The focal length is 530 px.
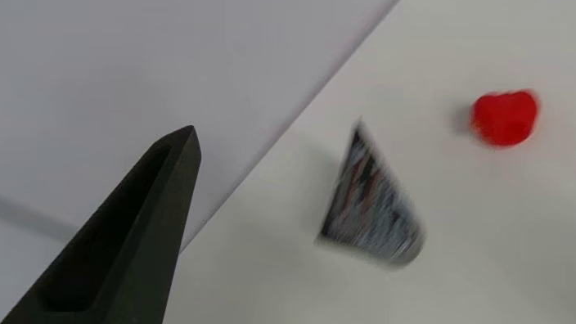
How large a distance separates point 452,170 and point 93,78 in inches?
11.17

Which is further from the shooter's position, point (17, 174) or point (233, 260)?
point (233, 260)

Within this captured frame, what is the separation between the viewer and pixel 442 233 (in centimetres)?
40.2

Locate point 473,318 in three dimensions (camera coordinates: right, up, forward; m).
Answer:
(0.134, -0.113, 0.365)

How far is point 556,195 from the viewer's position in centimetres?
37.2

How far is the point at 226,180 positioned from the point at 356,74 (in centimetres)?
15.9

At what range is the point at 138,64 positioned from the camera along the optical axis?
1.381 ft

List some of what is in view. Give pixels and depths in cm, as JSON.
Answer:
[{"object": "duck", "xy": [506, 117], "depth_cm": 38.0}, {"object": "tube", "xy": [371, 204], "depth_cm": 32.6}]

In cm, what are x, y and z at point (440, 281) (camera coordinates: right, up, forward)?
(11.6, -9.1, 38.7)

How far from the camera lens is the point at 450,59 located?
0.465 meters

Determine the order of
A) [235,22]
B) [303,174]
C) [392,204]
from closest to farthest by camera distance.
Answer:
[392,204] < [235,22] < [303,174]

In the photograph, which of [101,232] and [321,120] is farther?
[321,120]

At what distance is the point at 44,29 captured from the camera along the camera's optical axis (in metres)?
0.380

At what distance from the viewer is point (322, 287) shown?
42.9cm

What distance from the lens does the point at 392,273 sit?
1.335 feet

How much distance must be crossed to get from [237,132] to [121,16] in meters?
0.139

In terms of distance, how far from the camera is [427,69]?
0.471 meters

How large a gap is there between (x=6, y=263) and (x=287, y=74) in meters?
0.277
